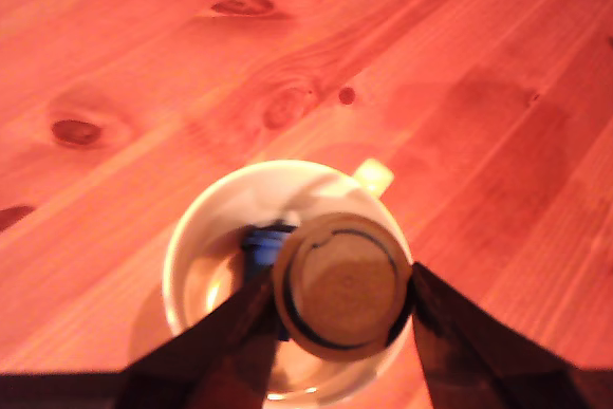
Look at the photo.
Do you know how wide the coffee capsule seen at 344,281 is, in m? 0.033 meters
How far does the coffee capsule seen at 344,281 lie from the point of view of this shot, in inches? 4.5 inches
